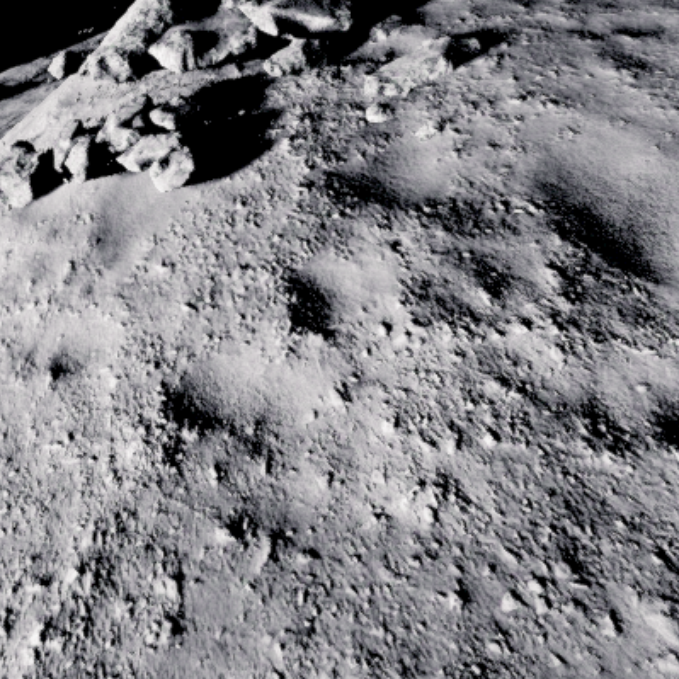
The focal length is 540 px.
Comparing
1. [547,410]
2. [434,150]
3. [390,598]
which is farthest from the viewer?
[434,150]

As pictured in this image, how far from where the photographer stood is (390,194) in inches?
167

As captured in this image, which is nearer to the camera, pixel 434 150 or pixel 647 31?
pixel 434 150

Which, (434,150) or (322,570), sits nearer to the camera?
(322,570)

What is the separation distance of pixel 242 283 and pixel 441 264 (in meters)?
1.50

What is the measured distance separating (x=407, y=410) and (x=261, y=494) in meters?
0.94

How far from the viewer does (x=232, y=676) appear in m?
2.47

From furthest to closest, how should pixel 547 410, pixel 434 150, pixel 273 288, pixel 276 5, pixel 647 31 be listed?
pixel 276 5, pixel 647 31, pixel 434 150, pixel 273 288, pixel 547 410

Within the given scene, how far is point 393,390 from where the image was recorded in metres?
3.23

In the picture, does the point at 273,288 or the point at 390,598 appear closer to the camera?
the point at 390,598

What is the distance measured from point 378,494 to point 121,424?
6.00 ft

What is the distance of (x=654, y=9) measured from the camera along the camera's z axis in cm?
521

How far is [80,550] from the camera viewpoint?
10.2ft

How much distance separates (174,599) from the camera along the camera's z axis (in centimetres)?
278

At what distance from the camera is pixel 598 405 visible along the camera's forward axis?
2.85m

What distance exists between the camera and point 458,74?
5.00m

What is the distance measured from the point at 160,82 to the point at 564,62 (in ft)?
15.8

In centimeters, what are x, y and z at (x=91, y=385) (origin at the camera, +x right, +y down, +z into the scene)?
(-181, 32, 396)

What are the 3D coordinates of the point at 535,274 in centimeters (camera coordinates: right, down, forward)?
(123, -42, 343)

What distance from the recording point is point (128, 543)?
306 cm

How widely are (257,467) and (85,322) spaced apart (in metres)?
2.18

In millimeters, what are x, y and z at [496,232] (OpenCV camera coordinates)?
(1075, -746, 3724)

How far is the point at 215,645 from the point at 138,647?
40cm
